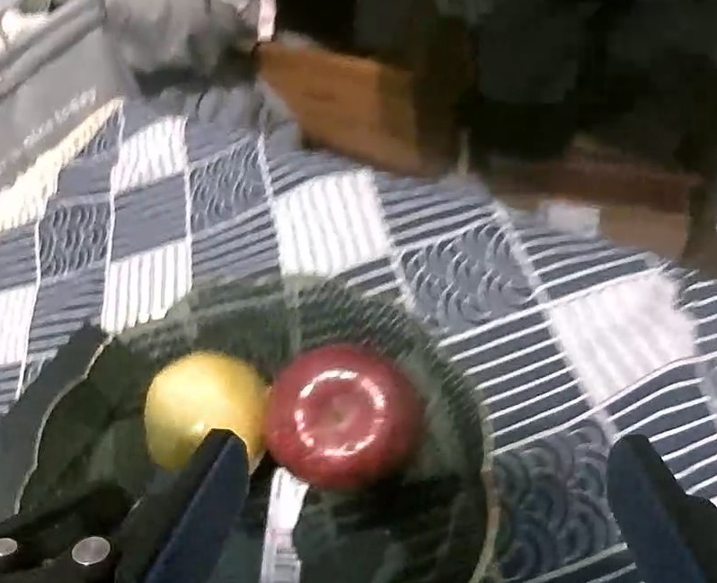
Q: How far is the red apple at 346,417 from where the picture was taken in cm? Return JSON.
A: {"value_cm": 24.1}
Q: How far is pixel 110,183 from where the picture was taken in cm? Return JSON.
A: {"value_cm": 45.3}
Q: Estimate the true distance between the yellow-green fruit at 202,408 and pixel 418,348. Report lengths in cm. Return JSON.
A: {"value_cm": 10.8}
